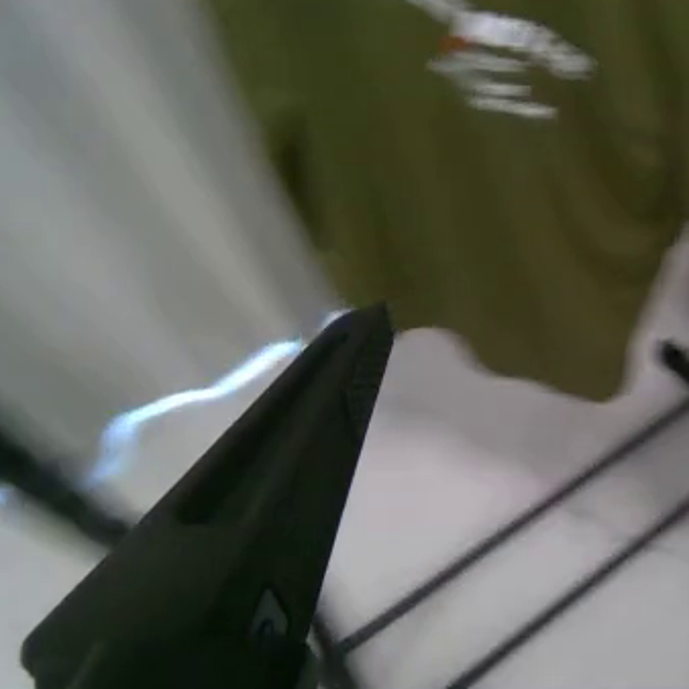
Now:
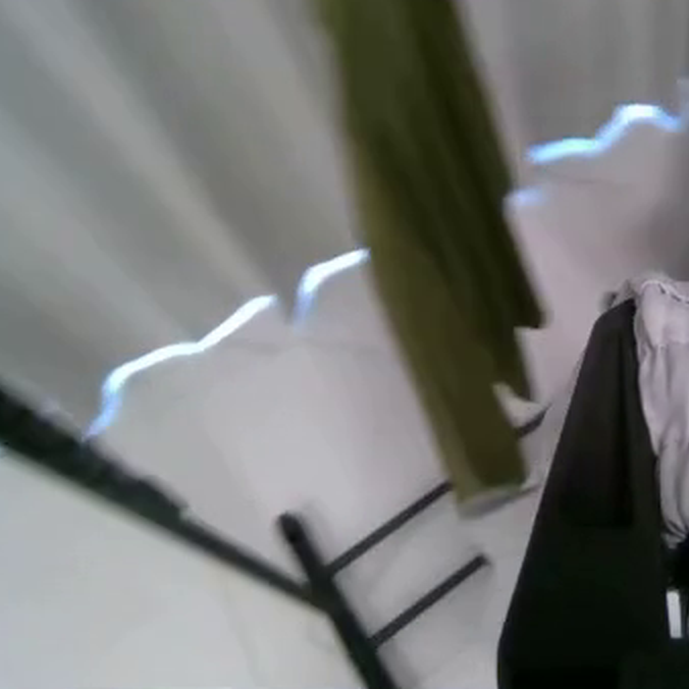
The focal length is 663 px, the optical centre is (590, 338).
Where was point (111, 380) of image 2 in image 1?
[115, 426]
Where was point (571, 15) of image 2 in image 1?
hidden
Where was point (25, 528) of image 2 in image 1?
[3, 594]
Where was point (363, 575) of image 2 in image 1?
[384, 651]
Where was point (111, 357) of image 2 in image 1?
[121, 404]
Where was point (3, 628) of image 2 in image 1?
out of view
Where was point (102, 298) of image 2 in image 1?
[115, 336]
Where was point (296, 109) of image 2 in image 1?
hidden
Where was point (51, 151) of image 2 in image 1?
[73, 171]
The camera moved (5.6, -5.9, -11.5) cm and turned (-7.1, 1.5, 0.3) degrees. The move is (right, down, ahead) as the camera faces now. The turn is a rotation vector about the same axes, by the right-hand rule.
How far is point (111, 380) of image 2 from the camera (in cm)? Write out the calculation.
Same point in image 1: (115, 426)
Lens distortion: too large to triangulate
Estimated depth ≈ 124.6 cm
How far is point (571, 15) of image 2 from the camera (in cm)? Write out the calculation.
Same point in image 1: hidden, so can't triangulate
Estimated depth ≈ 131.2 cm
